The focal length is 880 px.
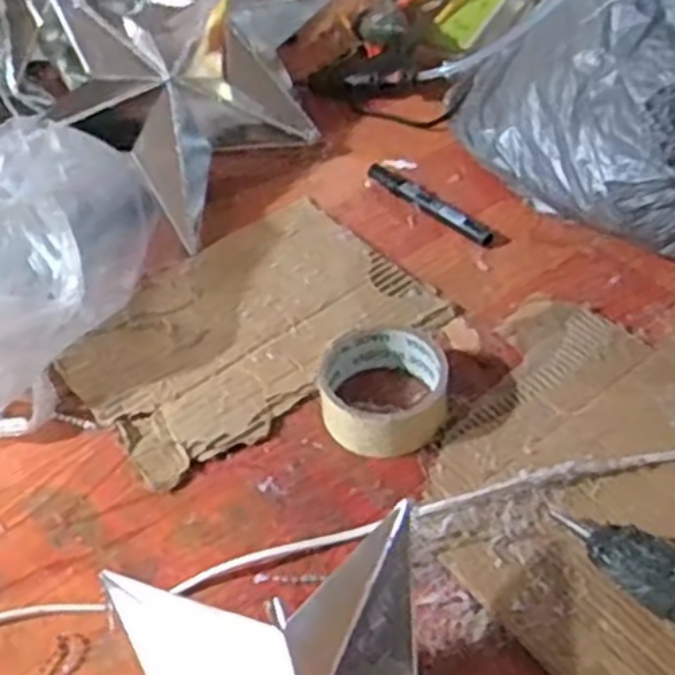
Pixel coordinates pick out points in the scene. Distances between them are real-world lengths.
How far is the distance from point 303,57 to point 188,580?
604 millimetres

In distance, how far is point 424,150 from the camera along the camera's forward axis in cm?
81.2

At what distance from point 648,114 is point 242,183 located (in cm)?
34.8

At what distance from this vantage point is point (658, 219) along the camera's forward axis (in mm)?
651

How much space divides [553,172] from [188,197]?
0.29 meters

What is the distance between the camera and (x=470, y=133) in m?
0.78

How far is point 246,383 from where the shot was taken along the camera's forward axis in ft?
2.04

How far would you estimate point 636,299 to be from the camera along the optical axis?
676mm

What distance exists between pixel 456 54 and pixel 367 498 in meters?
0.51

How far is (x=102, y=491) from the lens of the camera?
1.873 ft

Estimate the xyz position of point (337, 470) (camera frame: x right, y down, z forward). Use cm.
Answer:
(0.0, 8.8, 57.4)

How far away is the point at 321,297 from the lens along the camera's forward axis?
680 mm

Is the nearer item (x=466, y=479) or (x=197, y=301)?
(x=466, y=479)

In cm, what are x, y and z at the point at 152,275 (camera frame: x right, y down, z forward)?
(-14.8, -4.9, 70.3)

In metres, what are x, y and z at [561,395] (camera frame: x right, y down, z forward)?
(0.154, 0.040, 0.606)

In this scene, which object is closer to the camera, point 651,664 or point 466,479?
point 651,664

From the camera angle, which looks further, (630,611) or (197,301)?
(197,301)

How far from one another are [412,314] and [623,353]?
152mm

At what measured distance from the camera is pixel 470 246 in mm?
719

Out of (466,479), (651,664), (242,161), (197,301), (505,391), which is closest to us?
(651,664)

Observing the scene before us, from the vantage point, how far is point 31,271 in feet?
2.10

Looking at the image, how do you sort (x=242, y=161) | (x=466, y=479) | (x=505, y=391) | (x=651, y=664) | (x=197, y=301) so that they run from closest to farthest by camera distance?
(x=651, y=664) < (x=466, y=479) < (x=505, y=391) < (x=197, y=301) < (x=242, y=161)

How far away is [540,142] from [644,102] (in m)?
0.09
